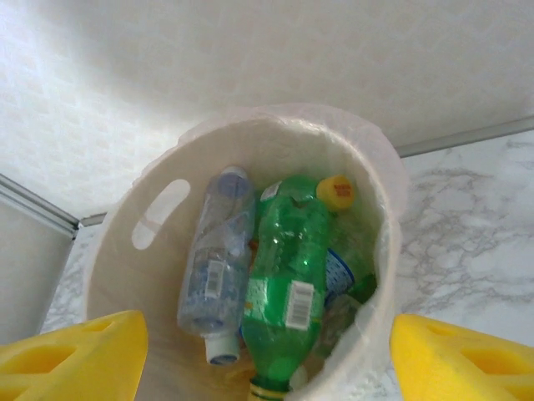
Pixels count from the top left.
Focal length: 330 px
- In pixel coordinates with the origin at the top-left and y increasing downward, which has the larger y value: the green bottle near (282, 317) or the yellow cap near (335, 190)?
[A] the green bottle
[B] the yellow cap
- A
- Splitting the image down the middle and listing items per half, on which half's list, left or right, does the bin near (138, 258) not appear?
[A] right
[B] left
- A
